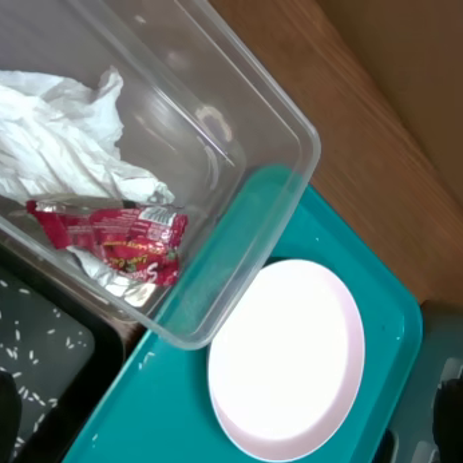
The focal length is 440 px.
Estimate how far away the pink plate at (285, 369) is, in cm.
42.0
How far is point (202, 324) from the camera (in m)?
0.281
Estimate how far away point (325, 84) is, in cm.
47.2
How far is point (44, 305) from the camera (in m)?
0.314
